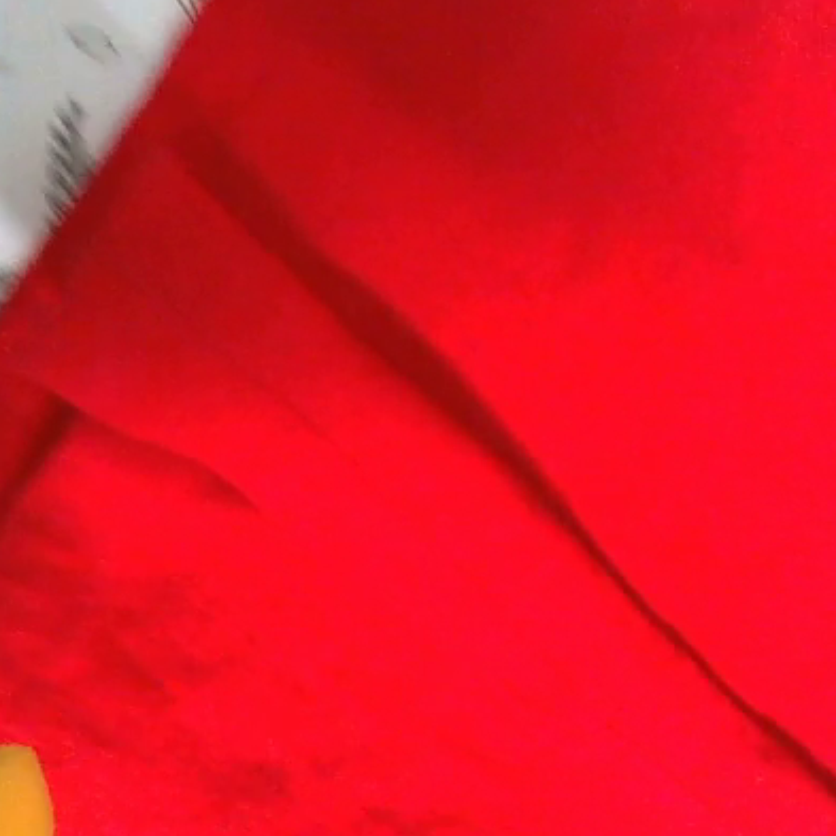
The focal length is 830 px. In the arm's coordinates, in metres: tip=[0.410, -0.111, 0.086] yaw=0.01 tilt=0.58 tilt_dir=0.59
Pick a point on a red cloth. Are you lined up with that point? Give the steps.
Red cloth: at (505, 324)
Going straight down, the gripper lands at: (279, 618)
Offset right in the picture ≈ 0.049 m
Offset up in the picture ≈ 0.053 m
Picture right, in the arm's axes = (cos(yaw), sin(yaw)) = (cos(0.01), sin(0.01)) = (1.000, 0.010)
Picture up, in the arm's axes = (-sin(yaw), cos(yaw)) = (-0.010, 1.000)
Move = offset right × picture right + offset up × picture up = 0.049 × (1.000, 0.010) + 0.053 × (-0.010, 1.000) = (0.048, 0.053) m
New position = tip + move = (0.410, -0.111) + (0.048, 0.053) = (0.458, -0.058) m
Distance to move = √(0.048² + 0.053²) = 0.072 m
Lined up (within 0.02 m)? 0.072 ≥ 0.02, so no
